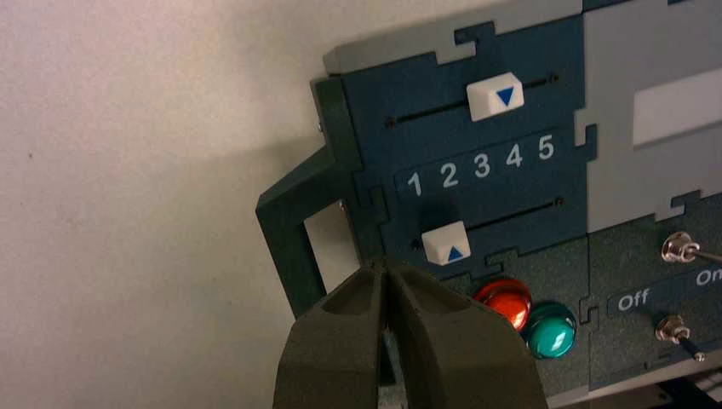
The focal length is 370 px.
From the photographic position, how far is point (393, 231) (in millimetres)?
160

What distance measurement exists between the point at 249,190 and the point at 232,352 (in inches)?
4.97

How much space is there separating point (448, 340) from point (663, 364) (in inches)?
8.94

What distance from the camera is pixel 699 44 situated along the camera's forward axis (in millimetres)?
156

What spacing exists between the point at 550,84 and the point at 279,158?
0.152m

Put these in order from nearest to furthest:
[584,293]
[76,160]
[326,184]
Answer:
[326,184]
[584,293]
[76,160]

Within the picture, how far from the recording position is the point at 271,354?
0.277 m

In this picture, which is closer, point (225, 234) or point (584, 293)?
point (584, 293)

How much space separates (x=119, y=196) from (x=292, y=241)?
0.137m

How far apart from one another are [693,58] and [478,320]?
0.165 metres

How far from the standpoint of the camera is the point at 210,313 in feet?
0.847

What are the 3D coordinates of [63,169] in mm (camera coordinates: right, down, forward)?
(-173, -22, 213)

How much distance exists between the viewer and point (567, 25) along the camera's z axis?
0.471 ft

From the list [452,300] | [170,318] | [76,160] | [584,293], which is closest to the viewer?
[452,300]

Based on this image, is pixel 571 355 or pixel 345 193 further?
pixel 571 355

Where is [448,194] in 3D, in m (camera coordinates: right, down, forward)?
(0.038, -0.005, 0.159)

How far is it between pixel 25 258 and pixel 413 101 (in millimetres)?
253

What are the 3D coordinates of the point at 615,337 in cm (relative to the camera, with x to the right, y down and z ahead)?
(14.4, 7.4, 20.5)

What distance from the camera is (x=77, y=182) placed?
21.6 cm

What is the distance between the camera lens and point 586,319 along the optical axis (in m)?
0.197

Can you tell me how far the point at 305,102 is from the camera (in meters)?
0.221

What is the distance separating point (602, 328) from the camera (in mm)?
201

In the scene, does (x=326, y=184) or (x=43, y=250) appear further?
(x=43, y=250)
